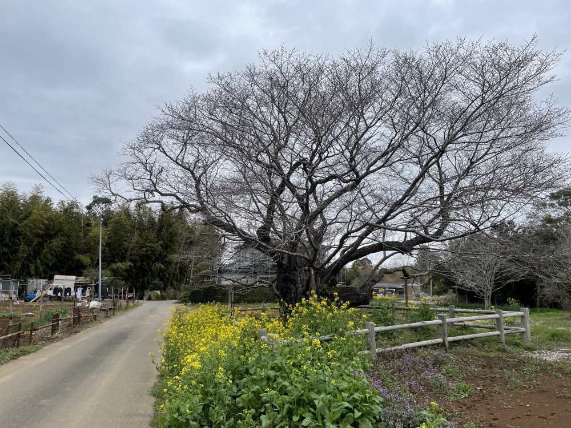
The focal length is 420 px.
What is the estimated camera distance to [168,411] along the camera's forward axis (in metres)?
4.31

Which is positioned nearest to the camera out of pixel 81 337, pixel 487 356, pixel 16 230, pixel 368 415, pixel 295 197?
pixel 368 415

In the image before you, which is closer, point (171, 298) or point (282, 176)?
point (282, 176)

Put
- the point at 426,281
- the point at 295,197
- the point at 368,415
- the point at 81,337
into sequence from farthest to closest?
the point at 426,281, the point at 81,337, the point at 295,197, the point at 368,415

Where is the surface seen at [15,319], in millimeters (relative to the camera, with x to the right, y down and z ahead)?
(-9321, 3652, 14438)

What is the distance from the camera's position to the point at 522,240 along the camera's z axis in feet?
29.2

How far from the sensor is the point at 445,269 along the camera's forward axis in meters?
11.1

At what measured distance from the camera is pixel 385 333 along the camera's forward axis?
8.69 m

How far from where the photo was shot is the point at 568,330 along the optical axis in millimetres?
12953

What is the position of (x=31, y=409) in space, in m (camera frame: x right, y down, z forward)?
(-3.33, 2.56, 5.49)

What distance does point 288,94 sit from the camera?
846cm

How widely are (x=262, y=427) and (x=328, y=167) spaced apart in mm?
6145

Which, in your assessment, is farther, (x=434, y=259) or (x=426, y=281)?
(x=426, y=281)

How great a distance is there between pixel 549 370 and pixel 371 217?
3.95 meters

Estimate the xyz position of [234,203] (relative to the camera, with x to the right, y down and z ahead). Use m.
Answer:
(-0.97, -0.20, 7.96)

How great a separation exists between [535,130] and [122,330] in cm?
1361

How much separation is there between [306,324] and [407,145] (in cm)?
489

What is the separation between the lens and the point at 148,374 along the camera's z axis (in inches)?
304

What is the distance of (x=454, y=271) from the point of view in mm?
9672

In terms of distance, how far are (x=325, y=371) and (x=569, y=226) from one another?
21.1 metres

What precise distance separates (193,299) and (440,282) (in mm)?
20126

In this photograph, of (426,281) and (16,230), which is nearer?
(16,230)

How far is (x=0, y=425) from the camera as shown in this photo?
16.0 feet
